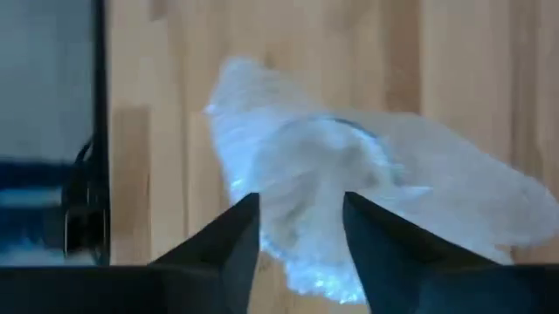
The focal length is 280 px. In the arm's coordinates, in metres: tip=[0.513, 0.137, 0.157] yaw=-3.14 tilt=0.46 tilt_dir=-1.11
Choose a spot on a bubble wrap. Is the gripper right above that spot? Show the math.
Bubble wrap: pixel (498, 205)
Spot straight below the gripper: (325, 187)
Offset right in the picture ≈ 0.140 m
Offset up in the picture ≈ -0.012 m
Picture right, in the arm's axes = (cos(yaw), sin(yaw)) = (cos(-3.14), sin(-3.14)) = (-1.000, -0.002)
Picture up, in the arm's axes = (-sin(yaw), cos(yaw)) = (0.002, -1.000)
Move = offset right × picture right + offset up × picture up = 0.140 × (-1.000, -0.002) + (-0.012) × (0.002, -1.000) = (-0.140, 0.012) m
New position = tip + move = (0.513, 0.137) + (-0.140, 0.012) = (0.373, 0.149) m
Length of the move = √((-0.140)² + 0.012²) = 0.141 m
Lined up (within 0.02 m)? 0.141 ≥ 0.02, so no
